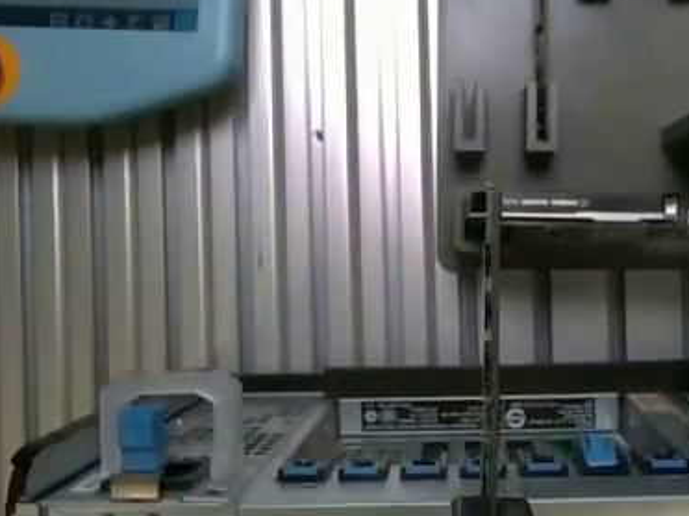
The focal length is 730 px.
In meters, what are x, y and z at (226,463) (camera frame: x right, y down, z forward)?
(-0.040, 0.070, 0.257)

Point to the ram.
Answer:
[489, 328]

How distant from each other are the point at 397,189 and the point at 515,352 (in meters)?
0.108

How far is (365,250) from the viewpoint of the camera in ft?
1.294

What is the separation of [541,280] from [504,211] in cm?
9.2

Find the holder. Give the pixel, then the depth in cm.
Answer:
[641,143], 36.3 cm

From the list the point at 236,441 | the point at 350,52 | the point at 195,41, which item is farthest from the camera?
the point at 350,52

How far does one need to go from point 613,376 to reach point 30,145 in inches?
13.40

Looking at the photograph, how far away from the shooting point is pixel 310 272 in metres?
0.398

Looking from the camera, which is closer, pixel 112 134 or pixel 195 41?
pixel 195 41

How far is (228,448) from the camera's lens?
0.260m

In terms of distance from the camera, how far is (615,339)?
37.7 centimetres

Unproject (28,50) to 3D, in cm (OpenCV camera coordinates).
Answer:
(-15.4, -10.2, 37.6)

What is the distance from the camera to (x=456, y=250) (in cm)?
38.4

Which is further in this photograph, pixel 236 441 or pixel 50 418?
pixel 50 418

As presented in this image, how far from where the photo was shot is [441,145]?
1.253 ft

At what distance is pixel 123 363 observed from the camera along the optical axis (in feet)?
1.352

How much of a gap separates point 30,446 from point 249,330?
0.160 meters

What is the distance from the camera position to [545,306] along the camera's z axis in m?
0.382
